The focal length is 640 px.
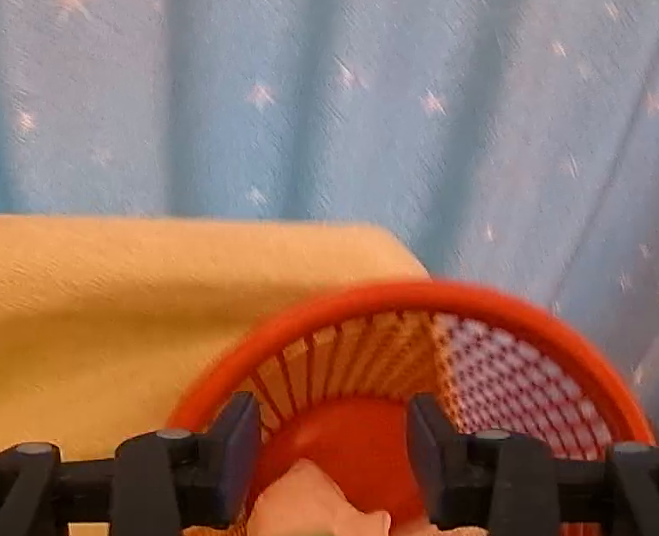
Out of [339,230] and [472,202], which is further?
[472,202]

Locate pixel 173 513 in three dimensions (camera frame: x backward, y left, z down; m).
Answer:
(-0.078, 0.020, 0.032)

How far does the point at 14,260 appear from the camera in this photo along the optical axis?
34.6 centimetres

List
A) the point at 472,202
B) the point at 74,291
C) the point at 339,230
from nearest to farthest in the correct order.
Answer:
the point at 74,291
the point at 339,230
the point at 472,202

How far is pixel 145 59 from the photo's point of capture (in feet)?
1.369

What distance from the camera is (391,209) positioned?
0.541 meters

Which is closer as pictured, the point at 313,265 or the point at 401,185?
the point at 313,265

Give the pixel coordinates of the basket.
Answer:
(525, 365)

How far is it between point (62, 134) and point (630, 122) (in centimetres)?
44.4

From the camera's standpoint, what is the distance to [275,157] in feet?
1.739

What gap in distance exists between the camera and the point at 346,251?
383 millimetres

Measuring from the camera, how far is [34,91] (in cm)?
39.1

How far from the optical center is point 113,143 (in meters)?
0.440

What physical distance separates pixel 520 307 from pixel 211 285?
0.615 ft

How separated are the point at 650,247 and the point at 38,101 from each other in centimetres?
58.5

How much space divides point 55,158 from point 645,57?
1.504 ft

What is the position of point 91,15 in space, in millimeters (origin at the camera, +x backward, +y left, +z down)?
(-382, 159, -166)

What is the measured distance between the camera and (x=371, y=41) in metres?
0.462
